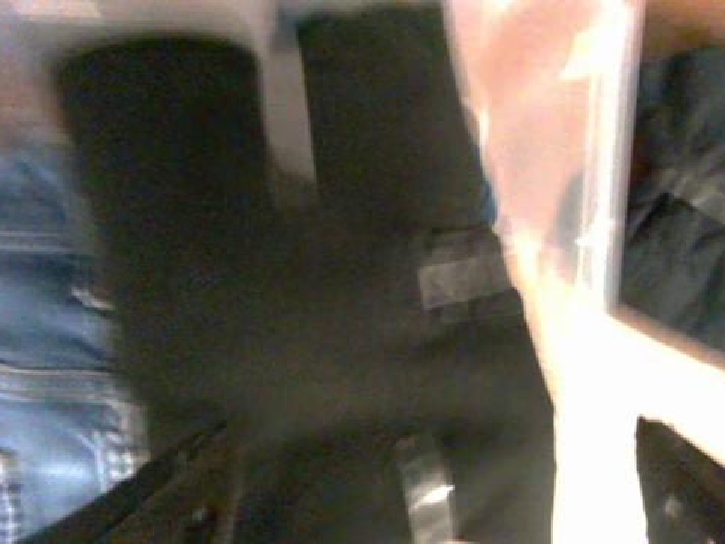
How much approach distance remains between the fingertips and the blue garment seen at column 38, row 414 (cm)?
Close to 5.7 cm.
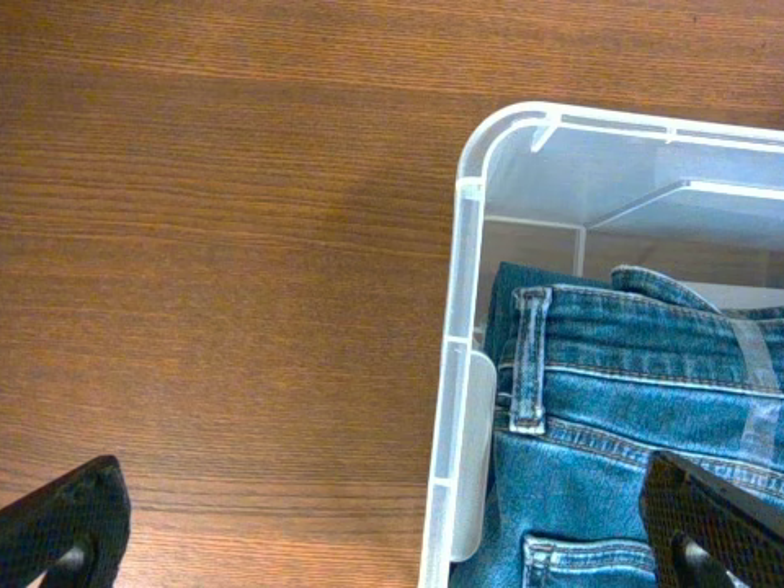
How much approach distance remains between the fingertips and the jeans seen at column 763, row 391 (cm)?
Close to 10.4 cm.
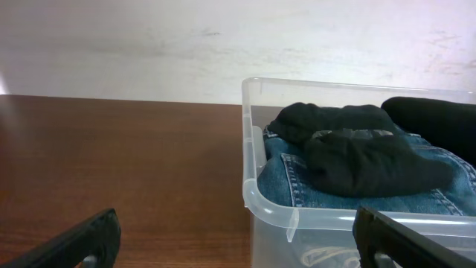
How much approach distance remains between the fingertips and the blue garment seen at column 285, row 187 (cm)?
Close to 10.8 cm.
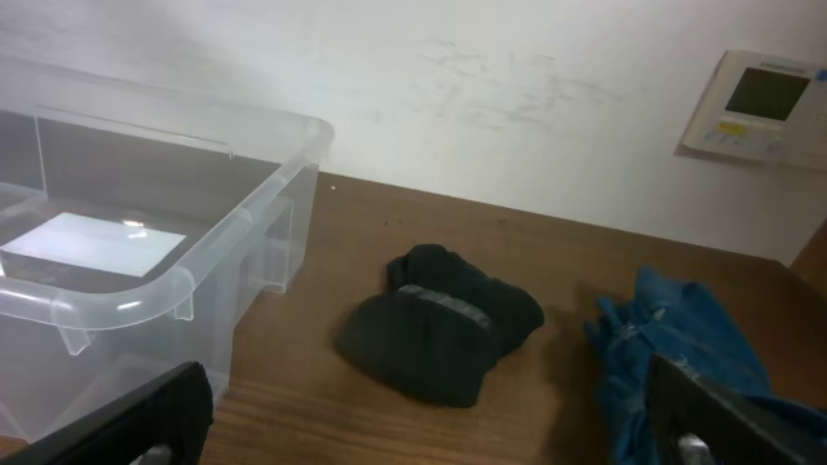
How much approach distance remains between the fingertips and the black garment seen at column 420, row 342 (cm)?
Close to 16.5 cm.
